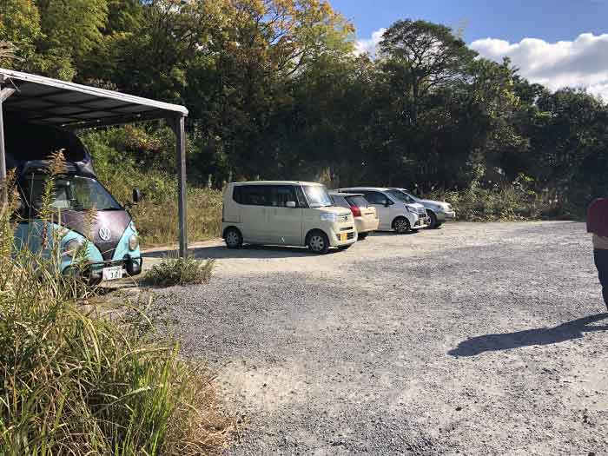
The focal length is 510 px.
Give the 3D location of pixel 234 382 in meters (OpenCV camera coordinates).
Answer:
(-0.62, 1.37, 4.52)

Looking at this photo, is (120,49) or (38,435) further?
(120,49)

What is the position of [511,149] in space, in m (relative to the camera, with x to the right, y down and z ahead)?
(10.99, -4.15, 27.02)

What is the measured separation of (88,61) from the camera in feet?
74.5

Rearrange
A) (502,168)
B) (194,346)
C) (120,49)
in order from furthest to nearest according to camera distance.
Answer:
1. (502,168)
2. (120,49)
3. (194,346)

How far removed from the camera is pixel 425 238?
1552cm

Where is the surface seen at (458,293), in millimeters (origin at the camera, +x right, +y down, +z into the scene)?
(2409, 1018, 7957)

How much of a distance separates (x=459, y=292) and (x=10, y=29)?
1749 centimetres

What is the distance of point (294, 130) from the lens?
95.4 ft

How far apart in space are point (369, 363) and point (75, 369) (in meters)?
2.88

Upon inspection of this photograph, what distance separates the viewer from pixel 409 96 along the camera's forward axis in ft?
87.3

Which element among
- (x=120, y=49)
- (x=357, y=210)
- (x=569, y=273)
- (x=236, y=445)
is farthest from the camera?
(x=120, y=49)

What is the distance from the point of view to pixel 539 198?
24516 mm

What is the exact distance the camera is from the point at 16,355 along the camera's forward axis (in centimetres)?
284

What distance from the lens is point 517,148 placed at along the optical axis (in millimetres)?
26703

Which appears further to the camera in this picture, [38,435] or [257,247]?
[257,247]

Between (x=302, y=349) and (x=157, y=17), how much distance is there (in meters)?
23.3

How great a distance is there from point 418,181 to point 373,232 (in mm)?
9826

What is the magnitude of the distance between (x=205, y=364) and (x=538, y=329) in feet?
12.9

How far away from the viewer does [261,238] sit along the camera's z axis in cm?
1291

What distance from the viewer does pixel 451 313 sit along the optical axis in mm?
6766

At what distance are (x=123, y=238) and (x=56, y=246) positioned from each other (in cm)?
466
